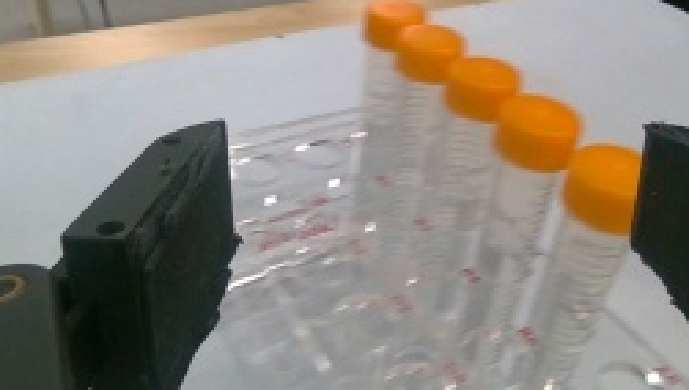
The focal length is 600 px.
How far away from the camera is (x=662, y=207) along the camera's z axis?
0.297 feet

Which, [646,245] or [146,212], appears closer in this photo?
[146,212]

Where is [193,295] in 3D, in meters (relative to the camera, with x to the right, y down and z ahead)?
(-0.020, 0.013, 0.083)

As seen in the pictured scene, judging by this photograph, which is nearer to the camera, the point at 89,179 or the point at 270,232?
the point at 270,232

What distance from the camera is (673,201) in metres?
0.09

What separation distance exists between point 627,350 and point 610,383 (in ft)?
0.07

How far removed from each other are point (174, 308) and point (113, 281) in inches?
0.41

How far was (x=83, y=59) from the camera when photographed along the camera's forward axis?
438mm

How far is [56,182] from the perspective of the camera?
11.71 inches

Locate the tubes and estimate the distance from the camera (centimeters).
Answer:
(533, 179), 14.5 centimeters

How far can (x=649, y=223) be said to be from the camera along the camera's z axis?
95 mm

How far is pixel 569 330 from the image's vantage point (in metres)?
0.16

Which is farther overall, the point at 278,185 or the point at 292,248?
the point at 278,185

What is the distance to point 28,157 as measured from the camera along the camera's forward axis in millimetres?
311

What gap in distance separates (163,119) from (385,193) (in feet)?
0.64

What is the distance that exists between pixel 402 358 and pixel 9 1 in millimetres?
2455

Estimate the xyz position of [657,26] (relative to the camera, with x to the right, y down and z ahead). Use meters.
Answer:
(0.292, -0.157, 0.530)

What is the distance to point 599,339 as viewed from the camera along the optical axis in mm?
244
